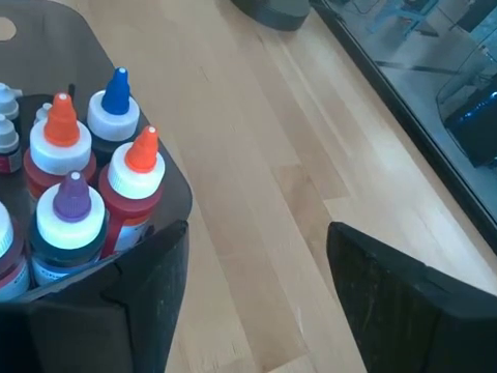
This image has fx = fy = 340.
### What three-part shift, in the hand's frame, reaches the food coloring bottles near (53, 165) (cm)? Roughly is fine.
left by 9, up by 1 and forward by 5

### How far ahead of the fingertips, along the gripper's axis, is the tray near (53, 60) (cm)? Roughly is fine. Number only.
19

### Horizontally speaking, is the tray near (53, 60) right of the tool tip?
no

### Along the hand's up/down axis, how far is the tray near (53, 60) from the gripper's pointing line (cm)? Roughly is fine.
up by 6

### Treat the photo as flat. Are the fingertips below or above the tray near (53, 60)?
below

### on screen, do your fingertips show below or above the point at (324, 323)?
above

